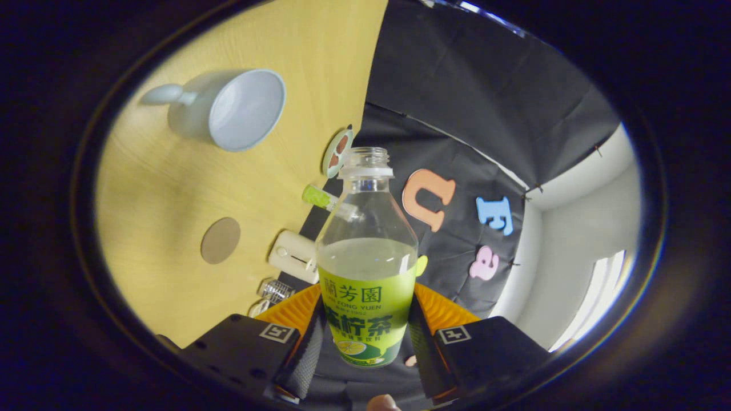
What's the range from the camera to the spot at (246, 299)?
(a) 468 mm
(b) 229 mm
(a) 468 mm
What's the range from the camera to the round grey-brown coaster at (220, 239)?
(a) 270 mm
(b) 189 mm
(a) 270 mm
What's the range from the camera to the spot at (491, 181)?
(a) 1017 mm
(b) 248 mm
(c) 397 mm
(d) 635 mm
(a) 1017 mm
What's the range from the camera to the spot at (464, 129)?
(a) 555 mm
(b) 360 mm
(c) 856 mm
(c) 856 mm
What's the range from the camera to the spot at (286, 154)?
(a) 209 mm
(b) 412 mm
(b) 412 mm
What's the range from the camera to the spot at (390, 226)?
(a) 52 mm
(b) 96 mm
(b) 96 mm
